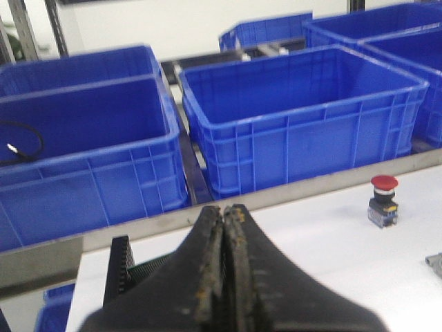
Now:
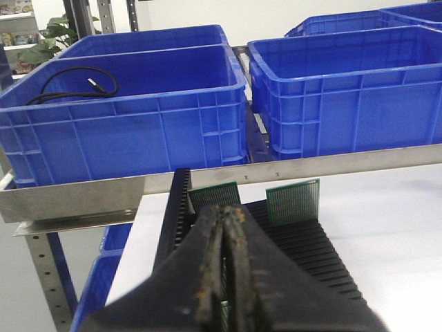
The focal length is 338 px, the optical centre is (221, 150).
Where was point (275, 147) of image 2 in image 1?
[214, 186]
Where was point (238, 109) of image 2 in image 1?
[174, 158]
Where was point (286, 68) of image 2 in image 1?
[219, 94]
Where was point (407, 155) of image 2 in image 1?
[334, 180]
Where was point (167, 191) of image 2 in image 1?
[108, 247]
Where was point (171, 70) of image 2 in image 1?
[102, 107]
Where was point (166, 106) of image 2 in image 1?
[97, 164]
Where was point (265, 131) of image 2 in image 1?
[205, 166]
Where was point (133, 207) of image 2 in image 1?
[74, 266]
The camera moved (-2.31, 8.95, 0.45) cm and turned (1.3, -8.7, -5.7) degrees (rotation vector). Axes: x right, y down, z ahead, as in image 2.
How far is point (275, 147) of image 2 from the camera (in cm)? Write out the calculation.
Match in image 1: (214, 186)
Lens distortion: small
Corrected for the turn = (214, 186) rotated by (-1.3, 8.7, 5.7) degrees = (262, 196)
Parallax in y = 196 − 147 = 49 px
Pixels from centre = 196 − 150 = 46 px
Depth = (focal length × move down − pixels from centre × move ahead) ÷ parallax = (338 × 8.95 − 46 × 0.45) ÷ 49 = (3025.1 − 20.7) ÷ 49 = 3004.4 ÷ 49 = 61.3 cm
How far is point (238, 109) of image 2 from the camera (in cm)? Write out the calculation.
Match in image 1: (174, 158)
Lens distortion: small
Corrected for the turn = (174, 158) rotated by (-1.3, 8.7, 5.7) degrees = (225, 163)
Parallax in y = 163 − 109 = 54 px
Pixels from centre = 163 − 150 = 13 px
Depth = (focal length × move down − pixels from centre × move ahead) ÷ parallax = (338 × 8.95 − 13 × 0.45) ÷ 54 = (3025.1 − 5.85) ÷ 54 = 3019.25 ÷ 54 = 55.9 cm
